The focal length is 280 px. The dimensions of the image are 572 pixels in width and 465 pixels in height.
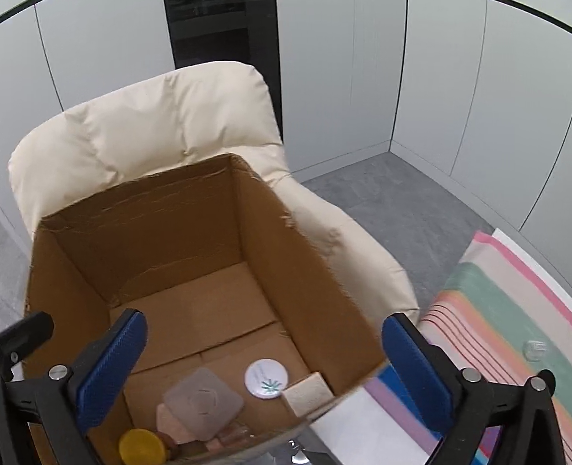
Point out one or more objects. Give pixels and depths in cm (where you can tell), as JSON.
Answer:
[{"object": "box", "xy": [69, 273], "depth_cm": 29.2}, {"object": "yellow cap", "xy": [141, 446], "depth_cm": 20.5}, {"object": "pale square block", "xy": [306, 394], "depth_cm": 29.1}, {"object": "striped cloth", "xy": [535, 309]}, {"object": "cream padded chair", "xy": [151, 127], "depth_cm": 42.7}, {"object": "frosted square-capped bottle", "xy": [203, 405], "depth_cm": 28.4}]

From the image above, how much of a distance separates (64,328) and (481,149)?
149.8 centimetres

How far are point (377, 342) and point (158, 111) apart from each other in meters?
0.477

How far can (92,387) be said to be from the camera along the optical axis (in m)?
0.058

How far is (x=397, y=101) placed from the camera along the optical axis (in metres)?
1.351

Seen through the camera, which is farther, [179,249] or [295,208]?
[295,208]

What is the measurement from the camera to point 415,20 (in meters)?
0.968

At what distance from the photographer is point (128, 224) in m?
0.334

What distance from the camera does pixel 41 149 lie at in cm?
32.1

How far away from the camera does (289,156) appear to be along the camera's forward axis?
120.7 centimetres

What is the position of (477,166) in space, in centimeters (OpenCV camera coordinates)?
(92.7, -31.0, 109.6)

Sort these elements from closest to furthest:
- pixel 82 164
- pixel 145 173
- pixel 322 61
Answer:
pixel 82 164 < pixel 145 173 < pixel 322 61

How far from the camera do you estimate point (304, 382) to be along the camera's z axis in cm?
30.0

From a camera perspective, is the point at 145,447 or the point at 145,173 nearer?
the point at 145,447

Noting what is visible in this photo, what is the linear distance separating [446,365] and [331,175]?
1372mm

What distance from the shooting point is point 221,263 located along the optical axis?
0.467m

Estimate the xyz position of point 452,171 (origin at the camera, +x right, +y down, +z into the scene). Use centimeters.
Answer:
(86.4, -30.8, 124.1)

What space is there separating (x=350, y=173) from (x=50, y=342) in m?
1.406
